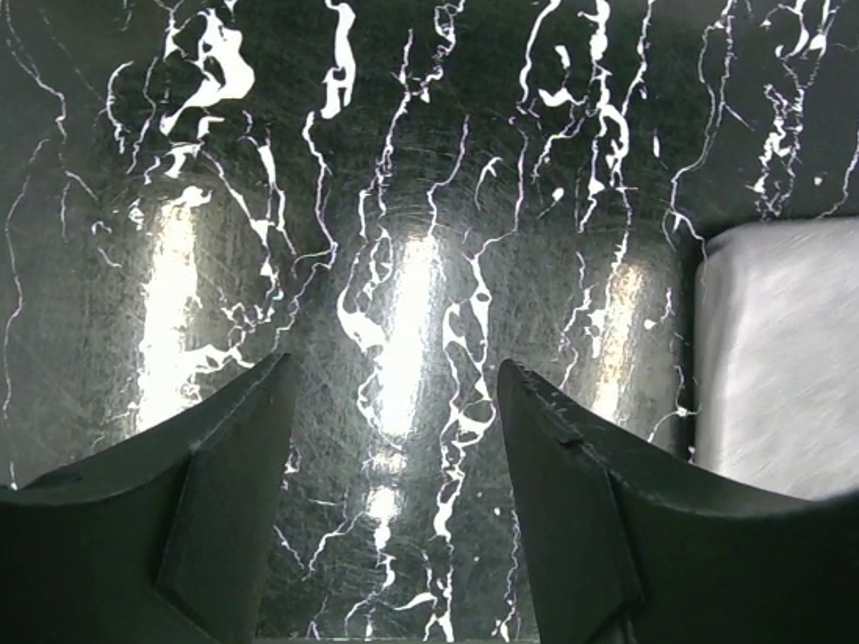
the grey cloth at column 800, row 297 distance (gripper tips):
302 millimeters
